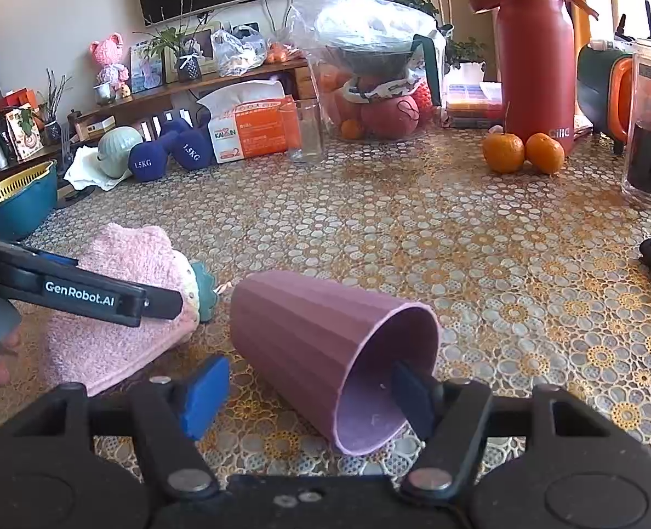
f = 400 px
Compute the depth of the point at (148,362) in camera coordinates.
Answer:
~26.7 centimetres.
From the camera, how far is the point at (548,261)?
Answer:
~29.6 centimetres.
Estimate the camera's range to the point at (622,41).
Answer:
~40.1 centimetres.
What's the depth to the point at (287,100)?
Answer:
~57.7 centimetres.
Is the point at (247,66) more in the foreground than the point at (544,60)? Return a boolean.
Answer:
False
